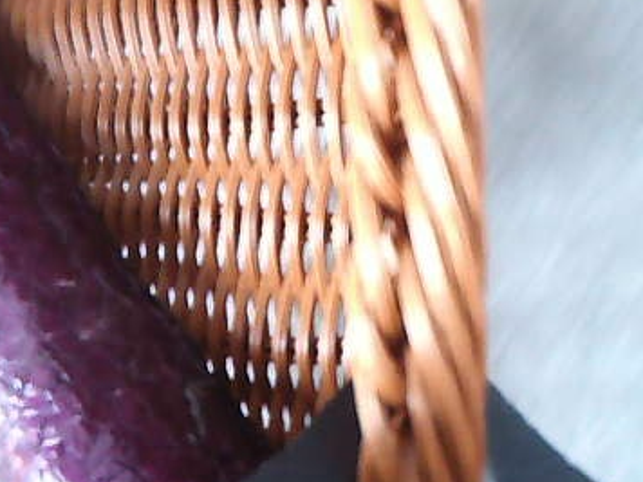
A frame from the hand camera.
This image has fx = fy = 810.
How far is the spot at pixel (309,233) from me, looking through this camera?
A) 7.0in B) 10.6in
A
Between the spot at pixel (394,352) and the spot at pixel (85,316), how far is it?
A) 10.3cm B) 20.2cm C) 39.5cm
A
